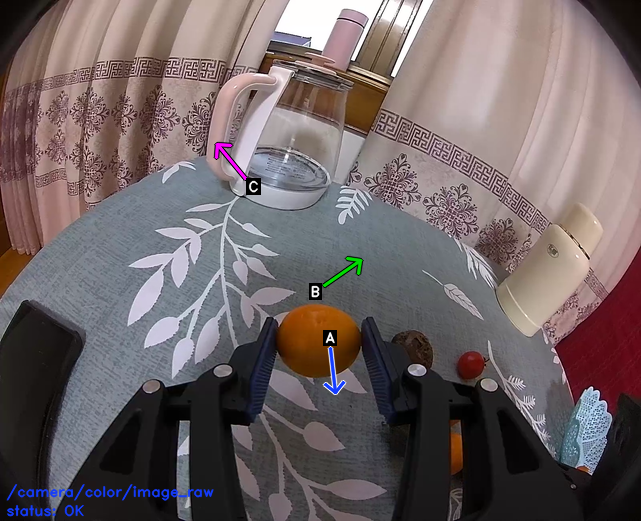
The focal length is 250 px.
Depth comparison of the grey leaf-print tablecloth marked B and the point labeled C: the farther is the grey leaf-print tablecloth marked B.
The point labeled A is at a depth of 15.5cm.
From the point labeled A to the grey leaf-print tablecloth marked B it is 16.3cm.
